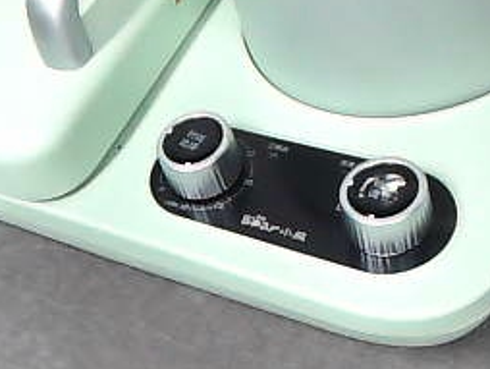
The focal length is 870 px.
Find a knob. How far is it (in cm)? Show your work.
Position in the image: (199, 151)
Edge pixels: (184, 116), (215, 198)
Size in pixels = √((215 - 184)² + (198 - 116)²) = 88 px
Real size ≈ 3.8 cm
Distance from the camera = focal length · real size / size in pixels = 870 · 3.8 / 88 = 37.6 cm
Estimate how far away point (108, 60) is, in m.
0.389
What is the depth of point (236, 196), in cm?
36.7
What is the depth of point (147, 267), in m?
0.392
